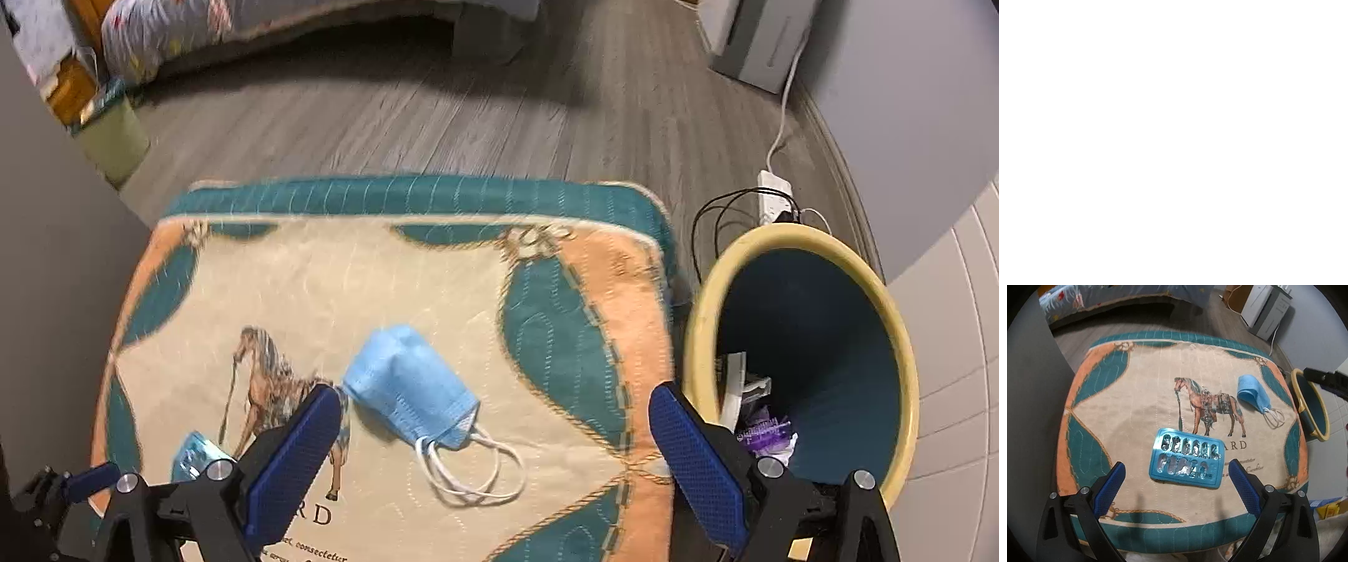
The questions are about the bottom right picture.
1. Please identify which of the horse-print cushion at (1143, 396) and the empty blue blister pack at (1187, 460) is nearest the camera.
The empty blue blister pack.
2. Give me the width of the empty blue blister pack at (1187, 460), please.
About 2.7 inches.
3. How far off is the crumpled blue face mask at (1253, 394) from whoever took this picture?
About 7.6 inches.
